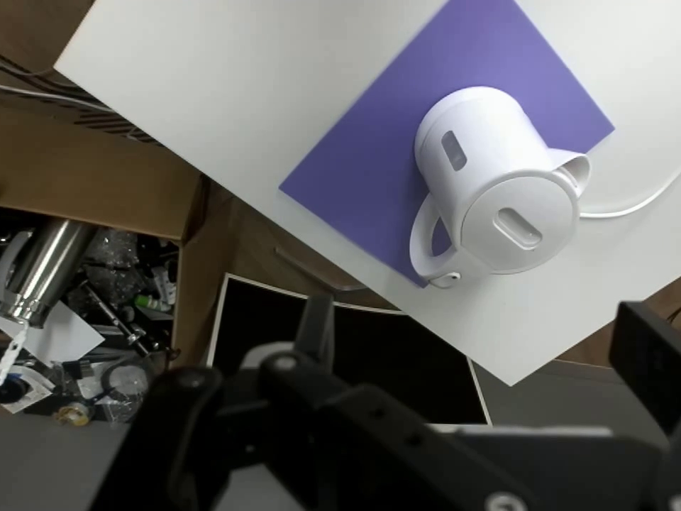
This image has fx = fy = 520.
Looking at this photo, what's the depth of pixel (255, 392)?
Its depth is about 11.3 centimeters.

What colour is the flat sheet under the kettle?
Purple

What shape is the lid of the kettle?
Roughly round

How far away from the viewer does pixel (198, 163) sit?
It's roughly 61.7 centimeters from the lens.

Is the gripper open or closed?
The gripper looks open, with a wide gap between its black fingers.

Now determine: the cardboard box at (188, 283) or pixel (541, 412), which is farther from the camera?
Pixel (541, 412) is further.

